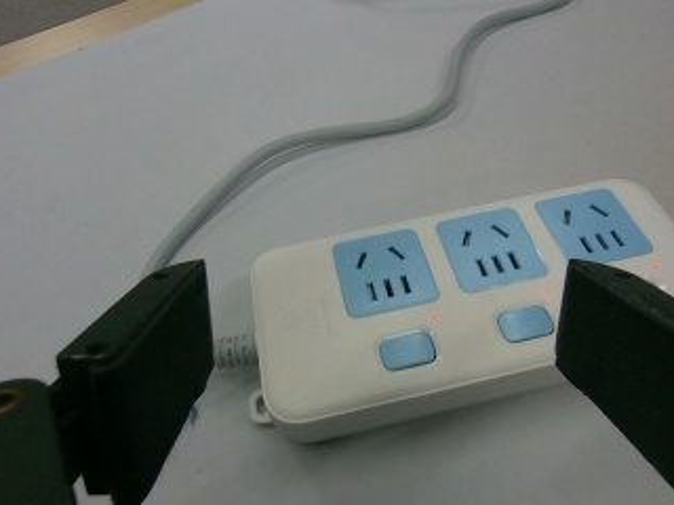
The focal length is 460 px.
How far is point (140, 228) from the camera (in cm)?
23.0
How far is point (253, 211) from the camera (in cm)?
23.2
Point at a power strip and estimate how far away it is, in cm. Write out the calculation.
Position in the image: (407, 310)
Edge pixels: (464, 211), (508, 395)
Apparent size = √((508 - 464)² + (395 - 211)²) = 189 px
Physical size ≈ 7.2 cm
Depth = focal length · physical size / apparent size = 460 · 7.2 / 189 = 17.5 cm
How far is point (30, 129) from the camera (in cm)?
28.2
